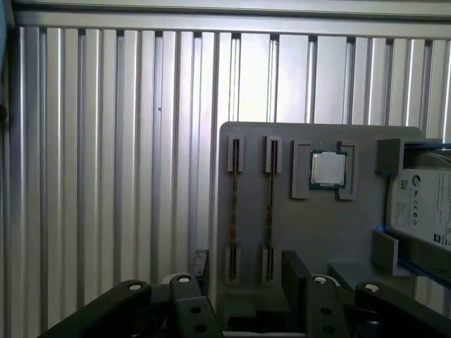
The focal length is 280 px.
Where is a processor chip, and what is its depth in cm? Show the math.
Pixel: (328, 170)
Opposite edges: (327, 188), (329, 151)
Size in pixels = √((329 − 327)² + (188 − 151)²) = 37 px
Real size ≈ 3.6 cm
Depth = focal length × real size ÷ size in pixels = 280 × 3.6 ÷ 37 = 27.2 cm
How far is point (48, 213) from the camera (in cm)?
29.4
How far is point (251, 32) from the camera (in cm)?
28.3
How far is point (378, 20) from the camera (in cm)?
28.3
